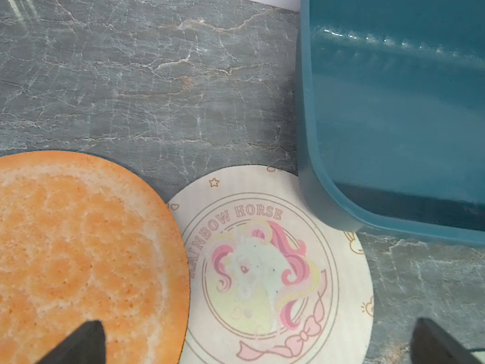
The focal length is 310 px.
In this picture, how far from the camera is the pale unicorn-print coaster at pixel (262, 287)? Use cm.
23.5 cm
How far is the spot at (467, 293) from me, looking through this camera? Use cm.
25.7 cm
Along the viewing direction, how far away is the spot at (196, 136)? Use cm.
28.7 cm
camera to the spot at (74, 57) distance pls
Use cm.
30.7 cm
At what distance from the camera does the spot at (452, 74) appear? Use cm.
36.4 cm
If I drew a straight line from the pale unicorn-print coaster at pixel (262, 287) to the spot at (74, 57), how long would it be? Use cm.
27.4 cm
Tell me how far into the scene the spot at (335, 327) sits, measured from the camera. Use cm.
22.9 cm
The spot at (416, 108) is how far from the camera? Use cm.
33.7 cm
